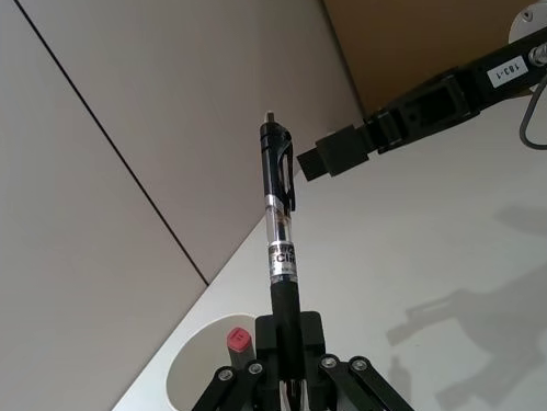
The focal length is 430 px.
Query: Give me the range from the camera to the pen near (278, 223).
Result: 18.4 cm
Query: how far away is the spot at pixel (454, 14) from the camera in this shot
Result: 70.0 cm
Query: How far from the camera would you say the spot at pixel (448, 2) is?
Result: 69.2 cm
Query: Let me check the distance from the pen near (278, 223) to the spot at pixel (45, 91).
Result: 36.3 cm
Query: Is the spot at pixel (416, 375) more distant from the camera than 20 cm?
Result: Yes
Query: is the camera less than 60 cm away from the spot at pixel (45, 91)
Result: Yes
